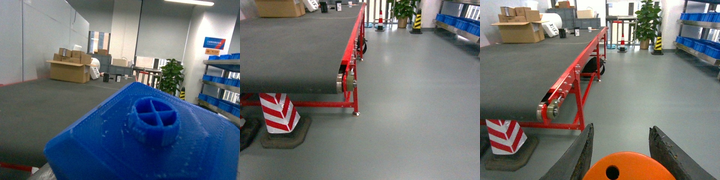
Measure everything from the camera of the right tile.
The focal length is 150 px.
Comparing the orange cap at (x=630, y=169) with the spot at pixel (x=519, y=167), the object at greater depth is the spot at pixel (x=519, y=167).
distance from the orange cap at (x=630, y=169) to the spot at pixel (x=568, y=170) is roughly 0.026 m
The distance from the camera to the spot at pixel (x=545, y=89) comes out to 0.752 m.
Going straight from the spot at pixel (x=519, y=167) to the spot at pixel (x=579, y=141) covers 1.445 m.
The spot at pixel (x=511, y=10) is at a depth of 1.790 m.
Out of the spot at pixel (x=685, y=156) and the spot at pixel (x=489, y=125), the one further from the camera is the spot at pixel (x=489, y=125).
In this image, the depth of the spot at pixel (x=579, y=141) is roughly 0.071 m.
Relative to the camera, the spot at pixel (x=568, y=170) sits at a depth of 0.063 m.
